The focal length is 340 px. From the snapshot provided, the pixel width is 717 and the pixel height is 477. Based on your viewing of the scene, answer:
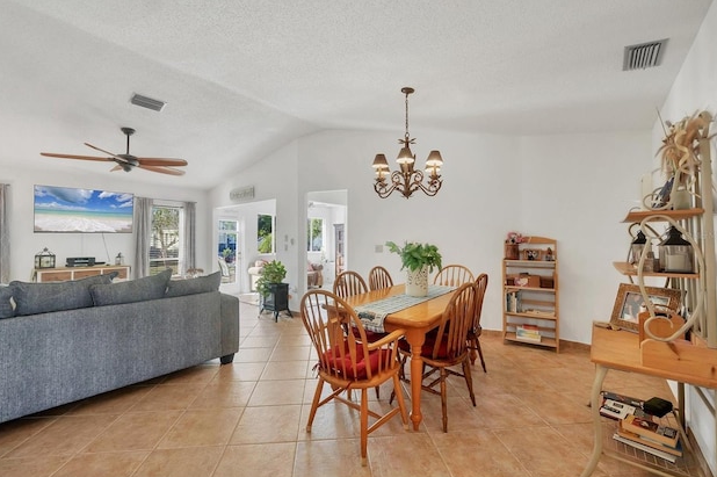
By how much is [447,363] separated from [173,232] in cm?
715

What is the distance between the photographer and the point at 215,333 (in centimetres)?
330

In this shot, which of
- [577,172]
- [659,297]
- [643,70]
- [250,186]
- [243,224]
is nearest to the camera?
[659,297]

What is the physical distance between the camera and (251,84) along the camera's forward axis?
11.1ft

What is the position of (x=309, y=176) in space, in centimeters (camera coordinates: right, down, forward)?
(-80, -100, 543)

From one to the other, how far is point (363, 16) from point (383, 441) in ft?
8.74

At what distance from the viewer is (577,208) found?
384 cm

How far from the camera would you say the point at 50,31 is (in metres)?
2.72

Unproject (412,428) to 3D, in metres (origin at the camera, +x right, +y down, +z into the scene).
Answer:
(0.36, 1.27, 2.26)

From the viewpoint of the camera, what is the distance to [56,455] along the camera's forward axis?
200cm

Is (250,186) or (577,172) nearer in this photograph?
(577,172)

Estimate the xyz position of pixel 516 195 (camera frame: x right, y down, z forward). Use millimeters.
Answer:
(1961, -535, 4169)

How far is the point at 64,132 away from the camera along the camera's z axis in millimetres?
4422

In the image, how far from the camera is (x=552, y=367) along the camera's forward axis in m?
3.34

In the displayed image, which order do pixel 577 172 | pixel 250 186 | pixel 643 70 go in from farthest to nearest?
1. pixel 250 186
2. pixel 577 172
3. pixel 643 70

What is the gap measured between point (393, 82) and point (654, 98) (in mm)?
2148

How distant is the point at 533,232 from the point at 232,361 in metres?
3.73

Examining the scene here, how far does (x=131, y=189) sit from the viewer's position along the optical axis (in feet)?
22.0

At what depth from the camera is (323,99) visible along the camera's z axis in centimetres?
366

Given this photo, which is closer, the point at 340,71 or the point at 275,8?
the point at 275,8

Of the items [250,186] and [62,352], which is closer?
[62,352]

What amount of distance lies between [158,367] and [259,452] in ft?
4.75

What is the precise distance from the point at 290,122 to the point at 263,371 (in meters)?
3.41
